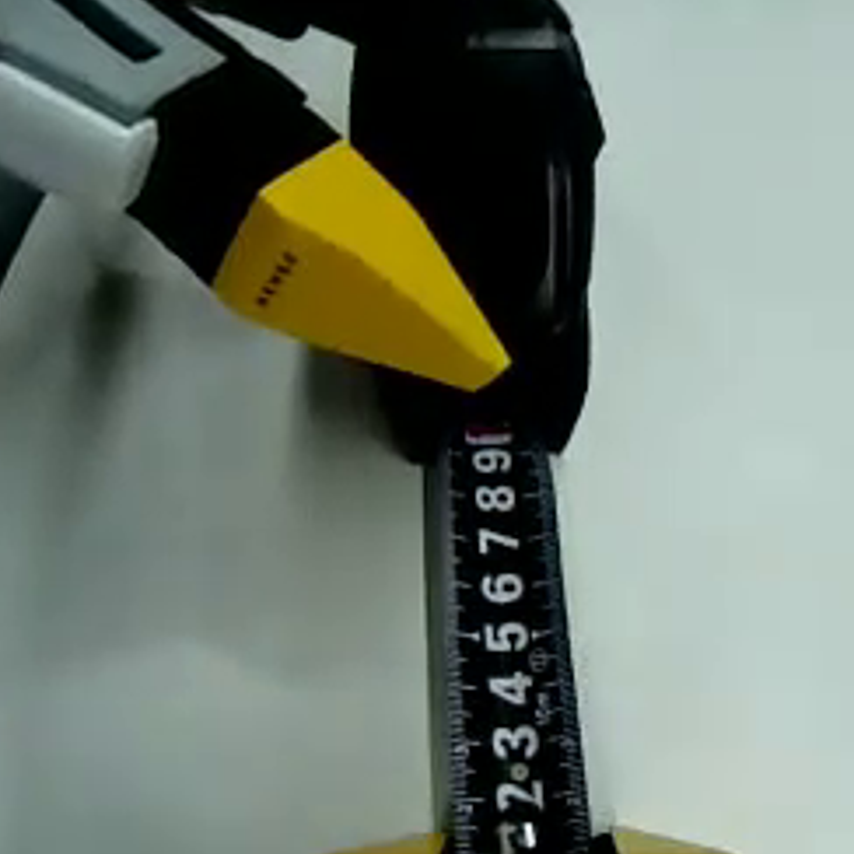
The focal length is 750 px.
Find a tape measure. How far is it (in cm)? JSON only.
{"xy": [519, 810], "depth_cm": 11.4}
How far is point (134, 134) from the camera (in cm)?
8.8
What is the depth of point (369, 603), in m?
0.148
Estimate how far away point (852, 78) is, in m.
0.257
